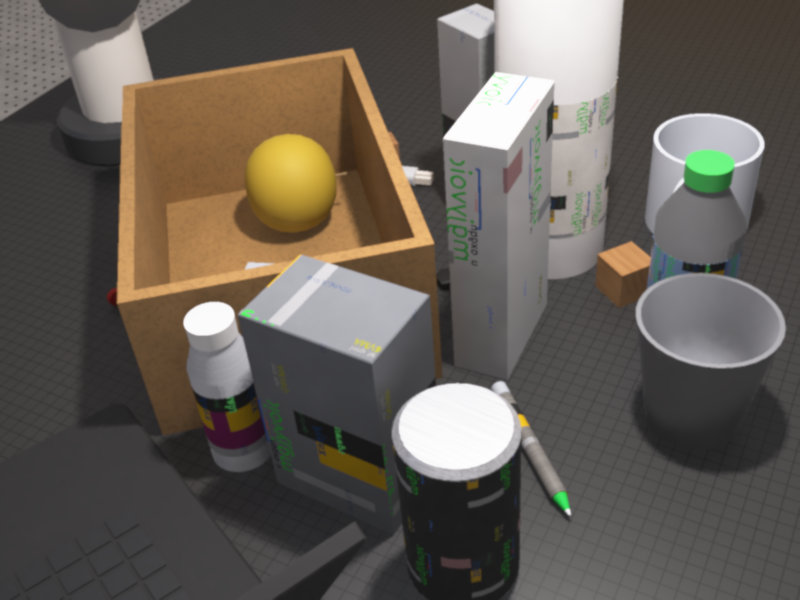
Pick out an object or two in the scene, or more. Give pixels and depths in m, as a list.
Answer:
- can (459, 491): 0.465 m
- box (499, 220): 0.587 m

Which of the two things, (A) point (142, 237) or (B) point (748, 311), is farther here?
(A) point (142, 237)

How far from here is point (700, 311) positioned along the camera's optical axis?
2.053 ft

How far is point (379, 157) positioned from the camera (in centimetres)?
71.2

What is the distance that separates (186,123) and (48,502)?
1.199 ft

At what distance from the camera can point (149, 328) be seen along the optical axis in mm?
598

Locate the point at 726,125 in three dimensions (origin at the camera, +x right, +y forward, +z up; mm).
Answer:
(269, 780, 144)

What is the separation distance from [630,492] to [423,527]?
0.164m

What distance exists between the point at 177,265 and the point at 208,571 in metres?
0.320

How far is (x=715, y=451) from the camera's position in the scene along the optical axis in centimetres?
61.2

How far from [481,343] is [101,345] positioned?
298mm

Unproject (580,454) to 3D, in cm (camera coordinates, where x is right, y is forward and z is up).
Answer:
(11.8, 61.8, -10.1)

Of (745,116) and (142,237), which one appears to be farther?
(745,116)

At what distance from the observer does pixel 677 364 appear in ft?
1.836

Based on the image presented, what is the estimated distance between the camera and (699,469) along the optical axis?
60.2cm

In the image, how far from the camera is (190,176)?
2.837 feet

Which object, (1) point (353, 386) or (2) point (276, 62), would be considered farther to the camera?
(2) point (276, 62)

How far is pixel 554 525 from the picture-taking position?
1.893ft
